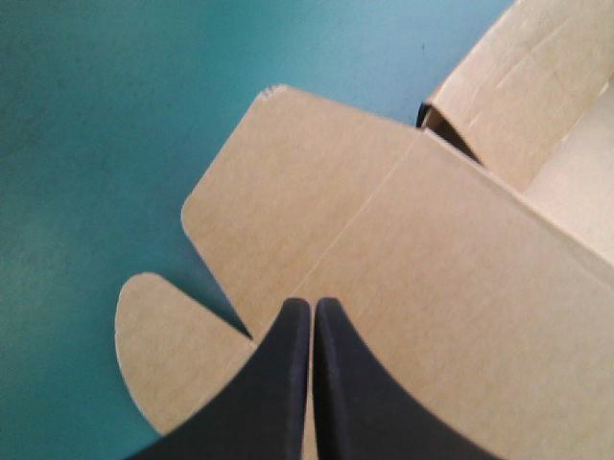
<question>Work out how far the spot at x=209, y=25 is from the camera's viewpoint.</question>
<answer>It's about 39.9 centimeters away.</answer>
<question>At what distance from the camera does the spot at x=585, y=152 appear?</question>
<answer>The camera is 36.0 centimeters from the spot at x=585, y=152.</answer>
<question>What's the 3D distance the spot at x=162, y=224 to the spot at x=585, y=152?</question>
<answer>That's roughly 32.7 centimeters.</answer>
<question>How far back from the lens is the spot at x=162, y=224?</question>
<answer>The spot at x=162, y=224 sits about 37.0 centimeters away.</answer>
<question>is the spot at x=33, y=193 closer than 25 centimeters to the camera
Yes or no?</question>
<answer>no</answer>
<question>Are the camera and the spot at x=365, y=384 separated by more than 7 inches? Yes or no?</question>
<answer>no</answer>
